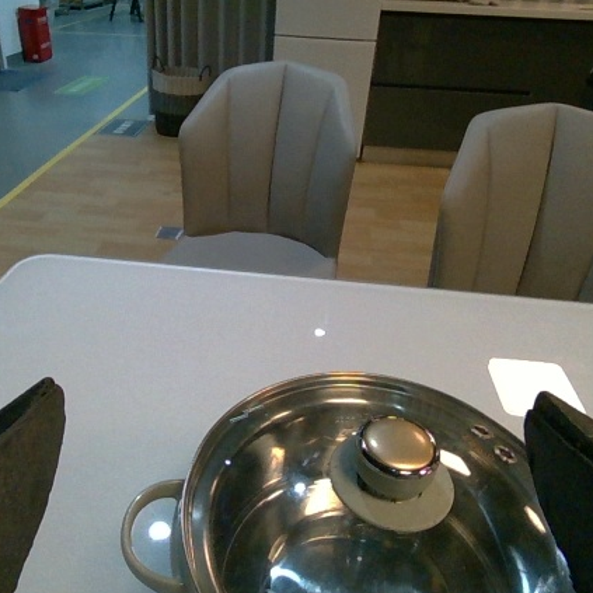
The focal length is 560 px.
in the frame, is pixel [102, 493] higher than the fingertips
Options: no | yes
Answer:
no
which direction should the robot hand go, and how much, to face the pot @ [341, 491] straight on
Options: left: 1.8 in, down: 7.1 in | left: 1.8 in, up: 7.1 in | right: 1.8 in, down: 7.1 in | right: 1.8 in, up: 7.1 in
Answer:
right: 1.8 in, down: 7.1 in
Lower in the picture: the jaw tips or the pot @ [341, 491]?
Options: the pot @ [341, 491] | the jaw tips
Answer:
the pot @ [341, 491]
